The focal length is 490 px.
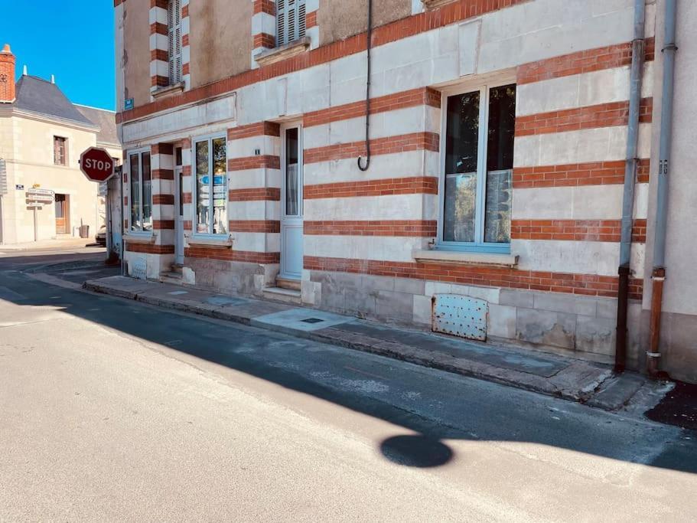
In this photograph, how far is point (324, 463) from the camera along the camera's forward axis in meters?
3.35

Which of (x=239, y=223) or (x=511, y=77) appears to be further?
(x=239, y=223)

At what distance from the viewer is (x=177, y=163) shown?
12.7m

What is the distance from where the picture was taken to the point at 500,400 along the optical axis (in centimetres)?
461

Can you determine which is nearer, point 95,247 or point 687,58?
point 687,58

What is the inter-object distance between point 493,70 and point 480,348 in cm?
352

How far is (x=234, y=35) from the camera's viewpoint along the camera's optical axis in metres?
10.1

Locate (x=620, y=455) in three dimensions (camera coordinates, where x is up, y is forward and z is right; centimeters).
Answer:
(-139, 354, 196)

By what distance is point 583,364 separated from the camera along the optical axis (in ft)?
17.7

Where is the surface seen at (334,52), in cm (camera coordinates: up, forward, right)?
(345, 812, -23)

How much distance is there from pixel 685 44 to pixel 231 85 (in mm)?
7978

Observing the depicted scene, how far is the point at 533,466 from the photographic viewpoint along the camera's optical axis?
11.0 feet

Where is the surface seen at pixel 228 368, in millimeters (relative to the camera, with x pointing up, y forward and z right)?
(-1202, 5520, -1348)

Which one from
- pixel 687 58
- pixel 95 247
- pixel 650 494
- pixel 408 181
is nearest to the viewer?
pixel 650 494

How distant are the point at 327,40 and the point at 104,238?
24.9 m

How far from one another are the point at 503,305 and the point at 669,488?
328cm

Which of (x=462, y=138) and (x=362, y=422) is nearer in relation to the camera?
(x=362, y=422)

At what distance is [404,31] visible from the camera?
714 cm

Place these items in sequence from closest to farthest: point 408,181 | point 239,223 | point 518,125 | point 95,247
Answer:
point 518,125, point 408,181, point 239,223, point 95,247

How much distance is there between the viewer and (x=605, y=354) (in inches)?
214

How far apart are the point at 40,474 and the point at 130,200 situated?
466 inches

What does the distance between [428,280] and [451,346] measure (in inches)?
44.4

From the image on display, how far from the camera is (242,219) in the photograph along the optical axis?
397 inches
